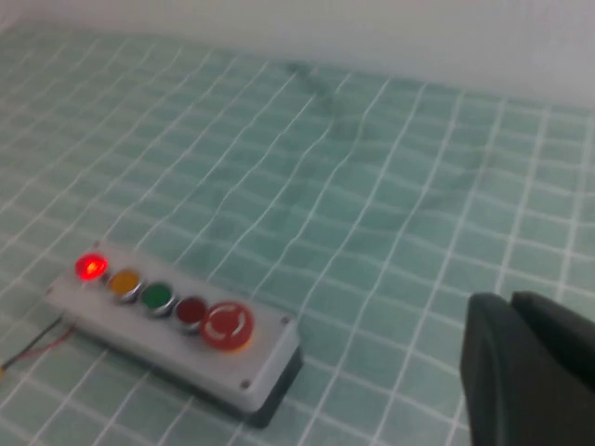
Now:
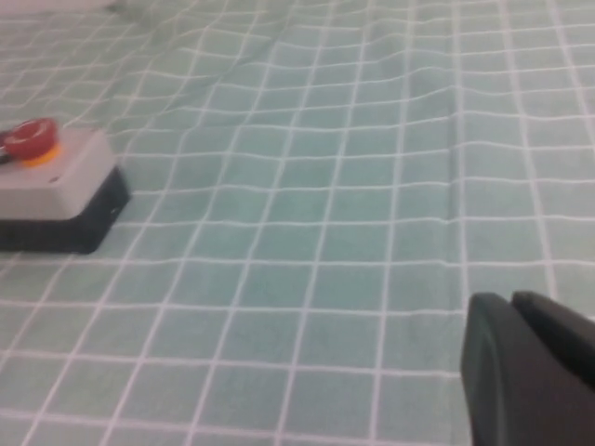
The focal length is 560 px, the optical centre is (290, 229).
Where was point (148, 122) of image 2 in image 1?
[325, 263]
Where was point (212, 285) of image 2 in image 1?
out of view
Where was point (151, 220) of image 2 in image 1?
[321, 409]
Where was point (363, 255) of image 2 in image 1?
out of view
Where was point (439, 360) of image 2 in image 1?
out of view
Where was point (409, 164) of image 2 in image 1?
out of view
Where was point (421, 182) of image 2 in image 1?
out of view
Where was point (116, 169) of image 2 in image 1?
[298, 349]
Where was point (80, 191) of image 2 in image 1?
[266, 392]
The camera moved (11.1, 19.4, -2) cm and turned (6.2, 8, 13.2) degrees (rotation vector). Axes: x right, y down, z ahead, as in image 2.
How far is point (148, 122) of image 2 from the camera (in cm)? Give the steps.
Match in image 1: (325, 263)
Lens distortion: small
Corrected for the turn = (325, 263) rotated by (-6.2, -8, -13.2) degrees = (261, 324)
Parallax in y = 324 - 122 = 202 px
Pixels from centre = 324 - 229 = 95 px
Depth = (focal length · move down - pixels from centre · move ahead) / parallax = (560 · 19.4 - 95 · (-2)) / 202 = (10864 - (-190)) / 202 = 11054 / 202 = 54.7 cm
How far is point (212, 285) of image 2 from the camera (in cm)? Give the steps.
Match in image 1: out of view, so can't triangulate
Estimated depth ≈ 37.7 cm
